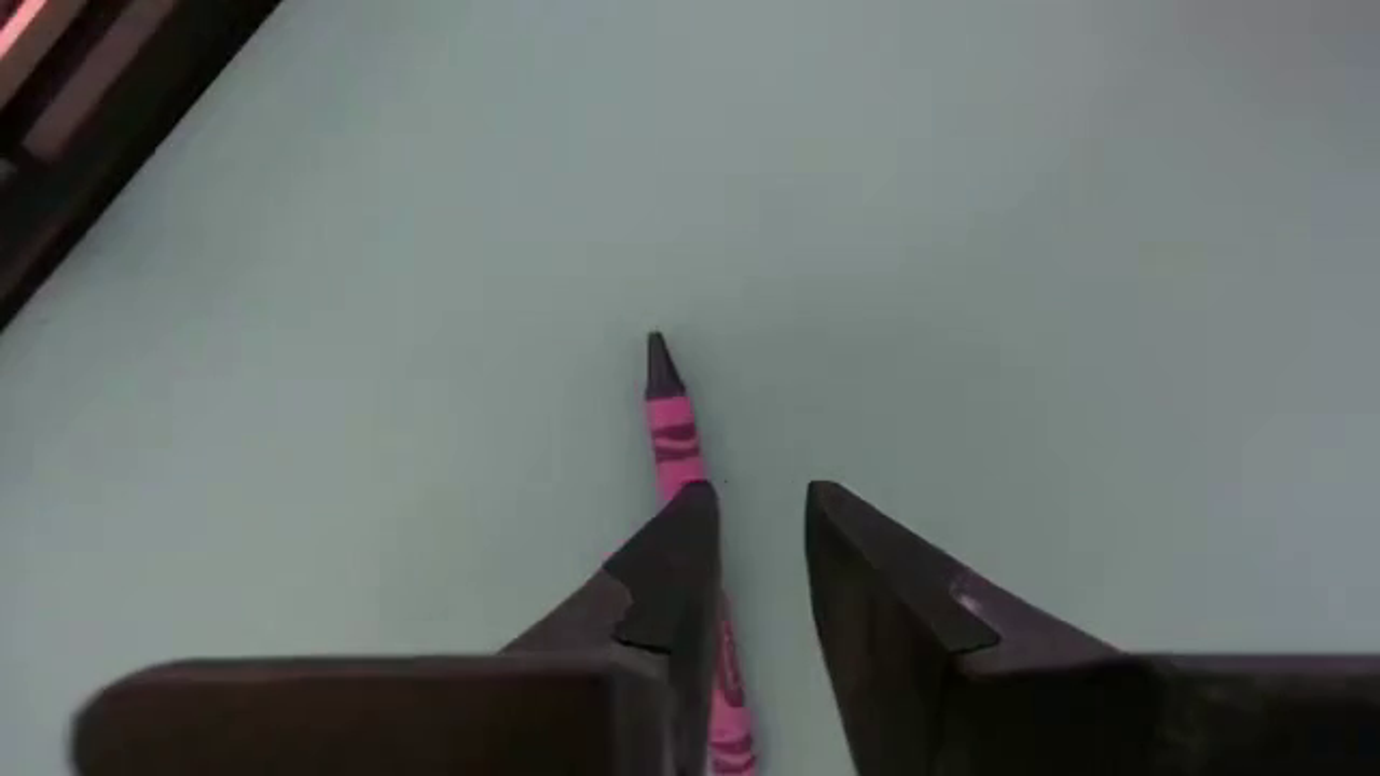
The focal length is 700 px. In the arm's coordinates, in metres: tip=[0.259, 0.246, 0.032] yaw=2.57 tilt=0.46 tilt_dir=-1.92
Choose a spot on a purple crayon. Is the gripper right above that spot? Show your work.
Purple crayon: at (669, 402)
Going straight down, the gripper lands at: (765, 502)
Gap right in the image ≈ -0.019 m
Gap up in the image ≈ 0.020 m
Image right, in the arm's axes = (cos(yaw), sin(yaw)) = (cos(2.57), sin(2.57)) = (-0.841, 0.541)
Image up, in the arm's axes = (-sin(yaw), cos(yaw)) = (-0.541, -0.841)
Move = gap right × image right + gap up × image up = -0.019 × (-0.841, 0.541) + 0.020 × (-0.541, -0.841) = (0.005, -0.027) m
New position = tip + move = (0.259, 0.246) + (0.005, -0.027) = (0.264, 0.219) m
Length of the move = √(0.005² + (-0.027)²) = 0.027 m
Lined up (within 0.02 m)? 0.027 ≥ 0.02, so no
